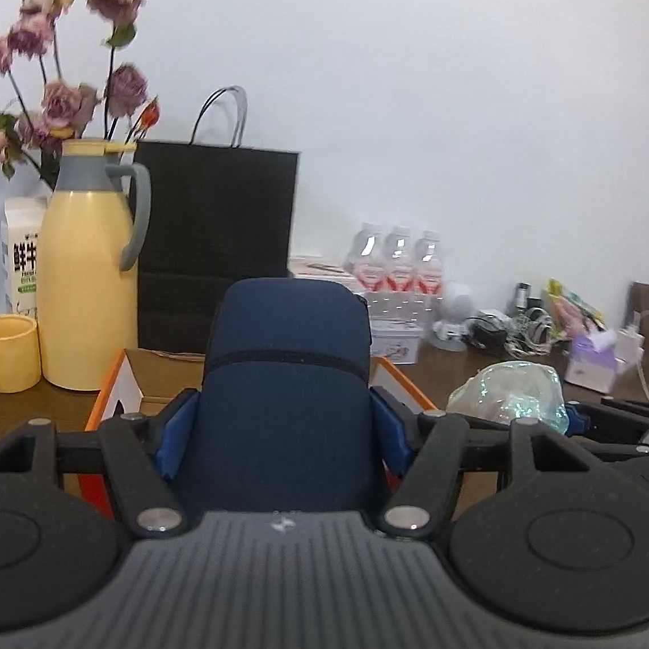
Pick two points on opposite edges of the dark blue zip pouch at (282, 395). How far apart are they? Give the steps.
Actual size ≈ 5.6 cm
Edge pixels: (199, 399), (369, 391)
Apparent size = √((369 − 199)² + (399 − 391)²) = 170 px
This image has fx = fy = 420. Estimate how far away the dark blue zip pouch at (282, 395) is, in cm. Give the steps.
Distance = focal length × actual size / apparent size = 420 × 5.6 / 170 = 13.8 cm
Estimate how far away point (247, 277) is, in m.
0.653
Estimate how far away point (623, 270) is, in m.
0.933
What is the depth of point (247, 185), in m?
0.623
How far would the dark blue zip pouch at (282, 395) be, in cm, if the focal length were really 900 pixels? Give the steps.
Distance = focal length × actual size / apparent size = 900 × 5.6 / 170 = 29.6 cm
